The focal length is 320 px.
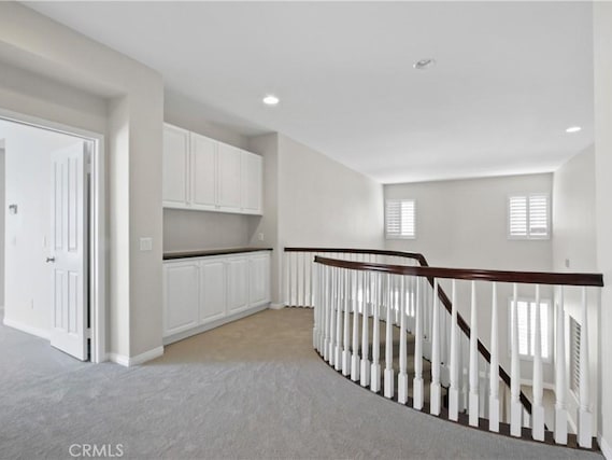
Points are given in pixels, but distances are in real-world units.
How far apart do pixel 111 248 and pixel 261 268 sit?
2.22 m

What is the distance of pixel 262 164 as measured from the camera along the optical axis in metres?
5.16

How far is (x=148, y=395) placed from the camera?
241 cm

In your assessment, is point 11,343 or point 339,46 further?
point 11,343

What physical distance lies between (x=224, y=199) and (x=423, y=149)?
3659 millimetres

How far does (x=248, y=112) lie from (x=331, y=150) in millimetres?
2222

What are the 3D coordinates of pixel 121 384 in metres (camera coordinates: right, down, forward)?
(-1.47, 1.23, 2.60)

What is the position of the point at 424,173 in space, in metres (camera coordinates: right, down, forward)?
(2.98, -1.41, 8.14)

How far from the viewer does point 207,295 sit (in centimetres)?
391

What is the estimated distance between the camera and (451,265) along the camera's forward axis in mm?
9121

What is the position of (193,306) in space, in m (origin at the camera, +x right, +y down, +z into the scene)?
(-1.29, 0.87, 3.72)

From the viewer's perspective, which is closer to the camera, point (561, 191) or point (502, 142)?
point (502, 142)

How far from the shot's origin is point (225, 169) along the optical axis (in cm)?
446

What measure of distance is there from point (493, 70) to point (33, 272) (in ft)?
17.9

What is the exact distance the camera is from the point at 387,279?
2.61 metres

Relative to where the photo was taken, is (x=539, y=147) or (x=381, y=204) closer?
(x=539, y=147)

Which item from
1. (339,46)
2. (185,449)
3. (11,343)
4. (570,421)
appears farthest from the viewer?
(570,421)

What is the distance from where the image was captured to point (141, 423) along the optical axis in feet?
6.78

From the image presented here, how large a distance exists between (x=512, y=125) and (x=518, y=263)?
506 cm

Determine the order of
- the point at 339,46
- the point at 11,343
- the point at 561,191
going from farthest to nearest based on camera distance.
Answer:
the point at 561,191
the point at 11,343
the point at 339,46

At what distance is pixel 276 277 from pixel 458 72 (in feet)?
11.6

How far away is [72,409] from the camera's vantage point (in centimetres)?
224

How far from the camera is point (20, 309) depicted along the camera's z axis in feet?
13.2
